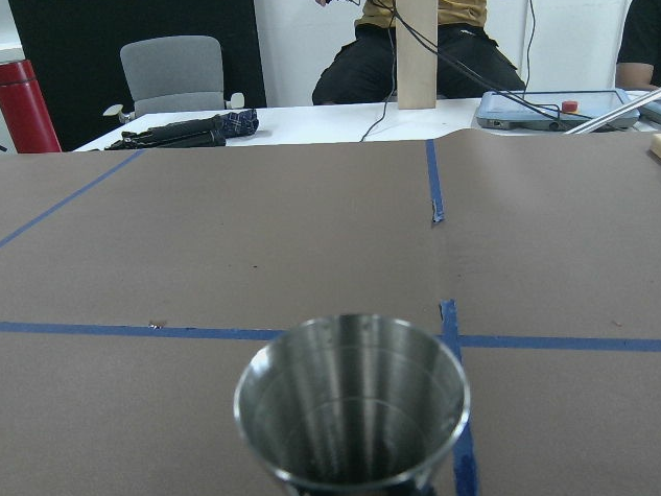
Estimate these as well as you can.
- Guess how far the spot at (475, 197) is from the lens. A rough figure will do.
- Relative to the camera, the spot at (475, 197) sits at a depth of 0.46 m.
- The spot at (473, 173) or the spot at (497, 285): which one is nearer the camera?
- For the spot at (473, 173) versus the spot at (497, 285), closer to the camera is the spot at (497, 285).
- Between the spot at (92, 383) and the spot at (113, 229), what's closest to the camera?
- Comparing how far the spot at (92, 383) and the spot at (113, 229) are from the camera, the nearer is the spot at (92, 383).
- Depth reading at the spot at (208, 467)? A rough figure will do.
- The estimated depth of the spot at (208, 467) from the camera is 0.22 m.
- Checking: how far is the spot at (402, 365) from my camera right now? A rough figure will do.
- Measured from the camera, the spot at (402, 365) is 0.12 m away.
